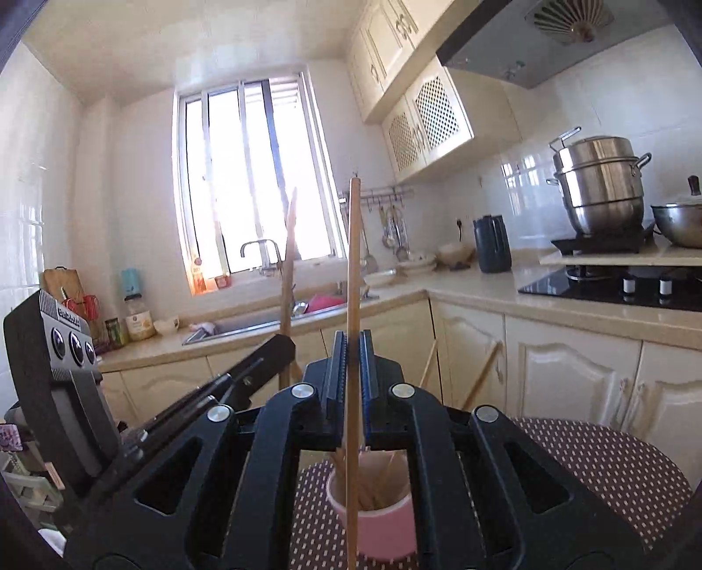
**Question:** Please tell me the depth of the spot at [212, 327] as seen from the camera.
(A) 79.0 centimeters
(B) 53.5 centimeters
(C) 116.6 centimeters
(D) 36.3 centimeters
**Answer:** C

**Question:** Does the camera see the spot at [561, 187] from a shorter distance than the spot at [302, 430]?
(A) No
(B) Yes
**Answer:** A

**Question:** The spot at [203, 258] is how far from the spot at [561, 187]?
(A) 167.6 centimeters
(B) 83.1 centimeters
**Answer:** A

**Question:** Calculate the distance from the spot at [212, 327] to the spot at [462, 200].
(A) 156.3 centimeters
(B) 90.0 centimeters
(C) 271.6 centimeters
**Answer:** A

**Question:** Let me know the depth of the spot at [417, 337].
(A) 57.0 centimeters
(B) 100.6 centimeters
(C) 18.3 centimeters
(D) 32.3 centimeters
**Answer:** B

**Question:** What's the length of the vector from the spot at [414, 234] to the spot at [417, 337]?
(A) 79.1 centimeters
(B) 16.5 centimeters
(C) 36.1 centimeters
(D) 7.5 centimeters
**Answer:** A

